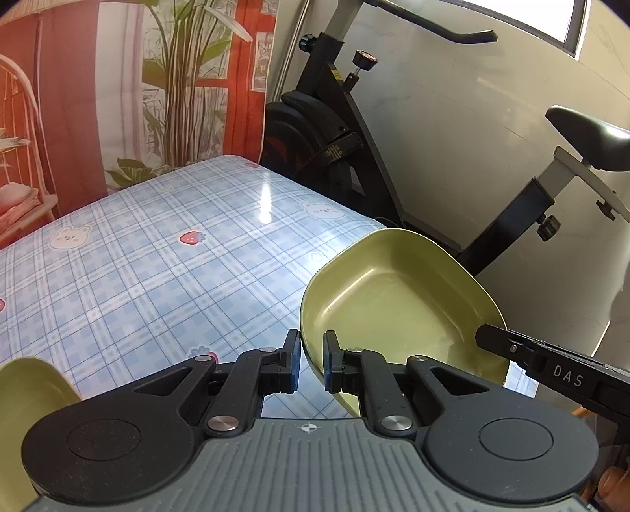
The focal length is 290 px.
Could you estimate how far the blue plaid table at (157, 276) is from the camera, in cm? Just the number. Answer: 27.1
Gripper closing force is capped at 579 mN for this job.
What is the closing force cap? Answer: 579 mN
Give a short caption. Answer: Gripper holding a green dish near a checked tablecloth
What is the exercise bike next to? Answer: A pale, shiny wall
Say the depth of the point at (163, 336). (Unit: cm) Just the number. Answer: 22.6
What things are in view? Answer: Gripper, green dishes, checked tablecloth, exercise bike, printed backdrop, window
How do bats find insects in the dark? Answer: Many bats use echolocation, making calls and listening for the echoes.
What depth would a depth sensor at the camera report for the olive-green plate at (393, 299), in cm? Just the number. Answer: 20.5
